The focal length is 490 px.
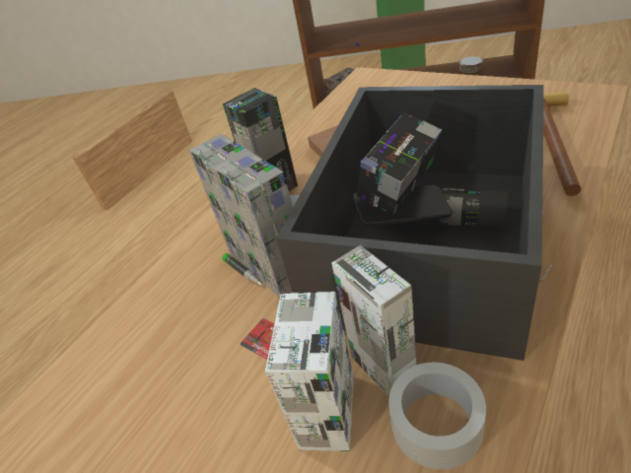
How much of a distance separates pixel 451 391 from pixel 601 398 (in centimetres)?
99.6

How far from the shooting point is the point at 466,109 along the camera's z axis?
82.4cm

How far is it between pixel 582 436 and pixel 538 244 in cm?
100.1

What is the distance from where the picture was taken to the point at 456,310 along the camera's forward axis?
59.0 centimetres

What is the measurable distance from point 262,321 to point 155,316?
0.595 ft

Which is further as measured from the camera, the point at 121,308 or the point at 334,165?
the point at 121,308

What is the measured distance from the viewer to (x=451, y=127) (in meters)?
0.855

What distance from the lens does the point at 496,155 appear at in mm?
863

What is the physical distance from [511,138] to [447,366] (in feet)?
1.470

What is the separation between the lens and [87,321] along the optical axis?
1881 mm

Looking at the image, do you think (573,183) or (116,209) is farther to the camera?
(116,209)

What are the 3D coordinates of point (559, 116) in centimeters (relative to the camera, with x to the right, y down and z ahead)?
(49.6, -24.4, 100.0)

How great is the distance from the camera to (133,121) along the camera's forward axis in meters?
2.446

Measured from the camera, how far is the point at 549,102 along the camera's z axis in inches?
40.17

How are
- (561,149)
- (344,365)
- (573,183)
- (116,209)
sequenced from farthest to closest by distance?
1. (116,209)
2. (561,149)
3. (573,183)
4. (344,365)

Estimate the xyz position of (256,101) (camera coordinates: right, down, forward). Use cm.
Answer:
(-10.1, -23.1, 84.5)

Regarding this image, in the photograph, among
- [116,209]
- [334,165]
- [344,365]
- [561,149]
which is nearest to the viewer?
[344,365]

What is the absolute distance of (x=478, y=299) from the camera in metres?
0.564

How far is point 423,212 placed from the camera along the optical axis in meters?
0.742

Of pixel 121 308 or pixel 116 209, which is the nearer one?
pixel 121 308

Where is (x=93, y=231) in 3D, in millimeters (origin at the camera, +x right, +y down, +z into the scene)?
(-1051, -26, 2323)

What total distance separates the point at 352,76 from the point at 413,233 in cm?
65.4

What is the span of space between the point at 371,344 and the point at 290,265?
0.147 meters
